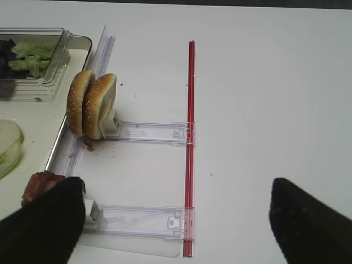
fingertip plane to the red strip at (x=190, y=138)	26.8cm
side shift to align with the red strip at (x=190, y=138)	right by 2.2cm
